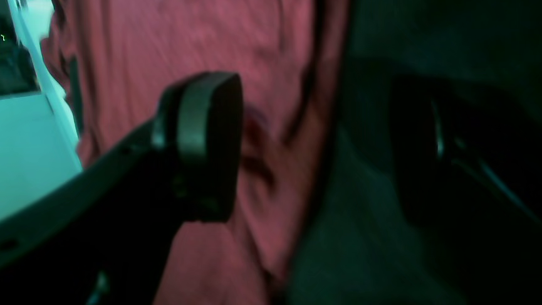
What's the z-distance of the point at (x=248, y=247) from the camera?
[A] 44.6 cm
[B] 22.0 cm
B
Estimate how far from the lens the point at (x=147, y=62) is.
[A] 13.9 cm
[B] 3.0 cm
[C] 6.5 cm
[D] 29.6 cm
D
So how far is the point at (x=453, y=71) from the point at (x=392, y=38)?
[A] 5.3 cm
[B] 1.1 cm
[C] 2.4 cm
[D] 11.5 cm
C
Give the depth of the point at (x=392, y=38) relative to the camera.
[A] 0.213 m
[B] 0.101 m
B
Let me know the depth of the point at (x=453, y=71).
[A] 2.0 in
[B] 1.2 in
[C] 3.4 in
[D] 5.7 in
C
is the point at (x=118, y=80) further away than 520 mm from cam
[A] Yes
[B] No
B
